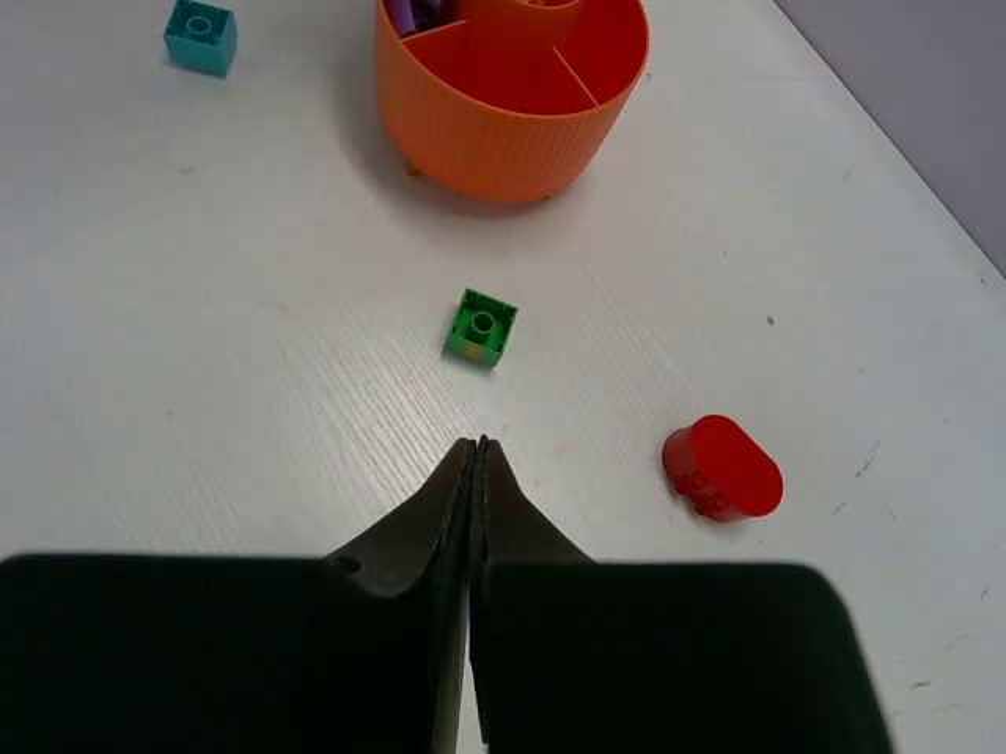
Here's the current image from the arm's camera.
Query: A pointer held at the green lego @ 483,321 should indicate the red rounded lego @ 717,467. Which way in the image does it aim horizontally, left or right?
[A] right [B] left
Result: A
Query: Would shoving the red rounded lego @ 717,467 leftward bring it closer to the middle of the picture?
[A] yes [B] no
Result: A
